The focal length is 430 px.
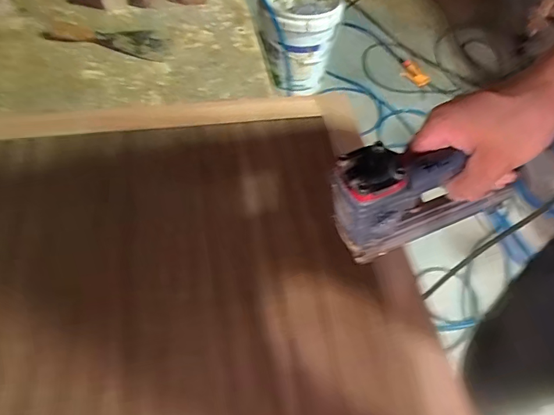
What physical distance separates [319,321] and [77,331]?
0.770 feet

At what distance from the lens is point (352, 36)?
1.911 meters

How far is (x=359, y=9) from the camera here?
215.2 centimetres

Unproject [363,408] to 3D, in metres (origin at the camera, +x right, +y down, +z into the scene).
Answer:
(0.079, 0.184, 0.394)

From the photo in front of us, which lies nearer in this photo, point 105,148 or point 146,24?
point 105,148

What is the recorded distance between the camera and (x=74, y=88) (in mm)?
678

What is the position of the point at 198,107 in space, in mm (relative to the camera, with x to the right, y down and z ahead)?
(-112, -144, 619)

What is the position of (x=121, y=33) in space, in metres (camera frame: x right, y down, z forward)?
(-0.273, -0.306, 0.758)

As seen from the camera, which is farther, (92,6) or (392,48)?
(392,48)

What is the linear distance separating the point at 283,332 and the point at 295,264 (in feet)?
0.255

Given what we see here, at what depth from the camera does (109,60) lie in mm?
713

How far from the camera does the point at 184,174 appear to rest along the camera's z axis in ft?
1.828

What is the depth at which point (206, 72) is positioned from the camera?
70.8 cm

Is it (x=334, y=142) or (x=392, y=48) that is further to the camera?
(x=392, y=48)

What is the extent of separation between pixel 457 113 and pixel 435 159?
0.133 feet

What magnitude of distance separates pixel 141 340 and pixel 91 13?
25.53 inches

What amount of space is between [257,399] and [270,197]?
232 mm

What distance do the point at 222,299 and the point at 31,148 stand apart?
1.056 ft

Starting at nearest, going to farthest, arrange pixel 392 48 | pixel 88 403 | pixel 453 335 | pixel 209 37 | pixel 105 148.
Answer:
pixel 88 403 < pixel 105 148 < pixel 209 37 < pixel 453 335 < pixel 392 48

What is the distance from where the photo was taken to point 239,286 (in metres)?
0.453

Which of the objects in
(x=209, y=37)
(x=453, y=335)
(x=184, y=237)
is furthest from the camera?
(x=453, y=335)

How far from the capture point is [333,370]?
0.413m

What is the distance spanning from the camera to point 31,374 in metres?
0.391
